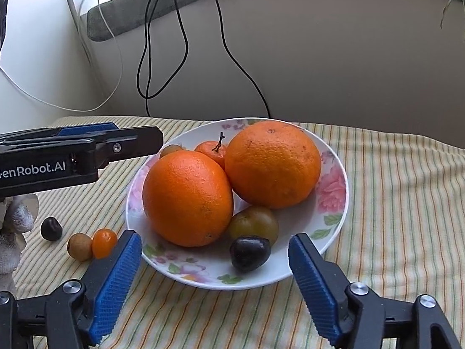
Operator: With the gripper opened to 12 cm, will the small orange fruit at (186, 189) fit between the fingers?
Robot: yes
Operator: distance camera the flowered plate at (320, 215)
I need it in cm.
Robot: 17.2
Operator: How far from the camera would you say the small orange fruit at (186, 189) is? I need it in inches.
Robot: 6.3
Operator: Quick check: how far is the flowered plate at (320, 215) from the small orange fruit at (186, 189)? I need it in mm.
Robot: 96
